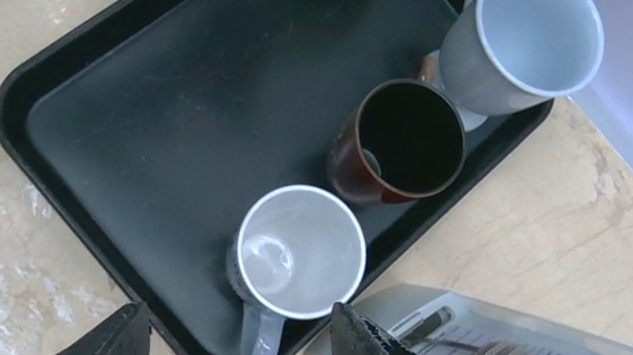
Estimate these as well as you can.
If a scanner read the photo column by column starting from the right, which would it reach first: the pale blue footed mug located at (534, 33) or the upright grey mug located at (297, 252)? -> The pale blue footed mug
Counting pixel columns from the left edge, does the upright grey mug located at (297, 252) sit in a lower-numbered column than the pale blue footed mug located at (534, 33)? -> Yes
